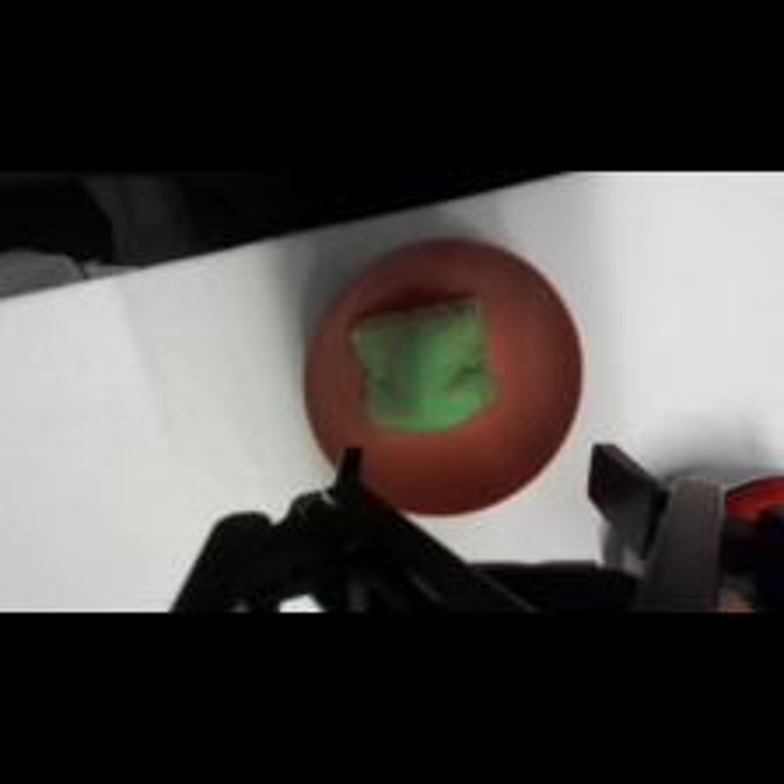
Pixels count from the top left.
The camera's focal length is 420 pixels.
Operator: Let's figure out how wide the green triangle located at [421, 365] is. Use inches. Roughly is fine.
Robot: 3in or so.
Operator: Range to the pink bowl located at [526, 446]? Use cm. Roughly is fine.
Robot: 29cm or so.
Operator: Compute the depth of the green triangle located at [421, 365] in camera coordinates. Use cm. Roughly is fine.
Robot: The depth is 28cm.
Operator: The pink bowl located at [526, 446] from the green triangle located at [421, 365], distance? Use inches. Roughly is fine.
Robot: approx 4in
